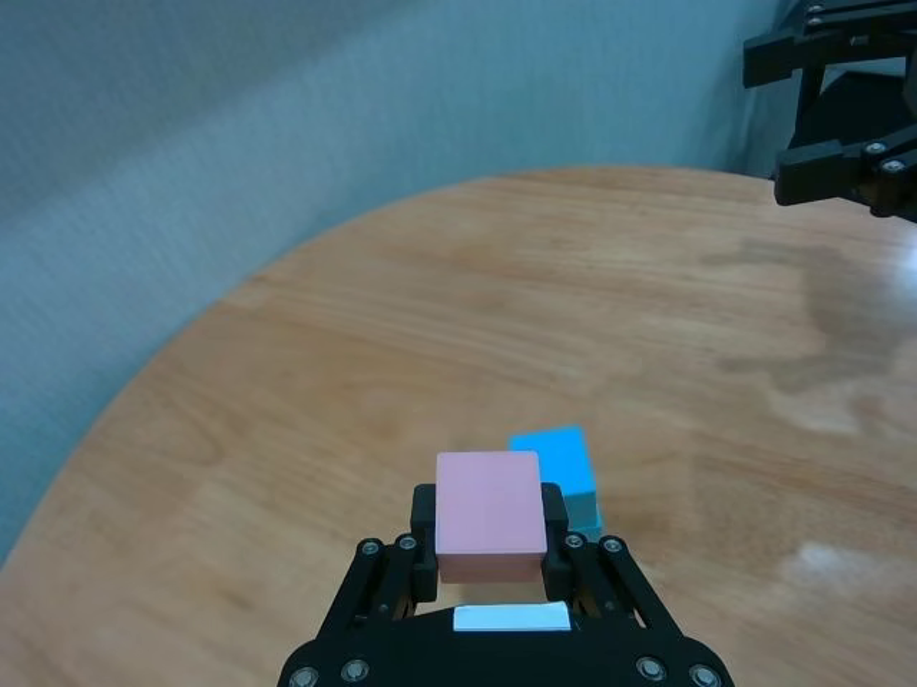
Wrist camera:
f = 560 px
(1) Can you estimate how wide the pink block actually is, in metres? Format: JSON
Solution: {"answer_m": 0.028}
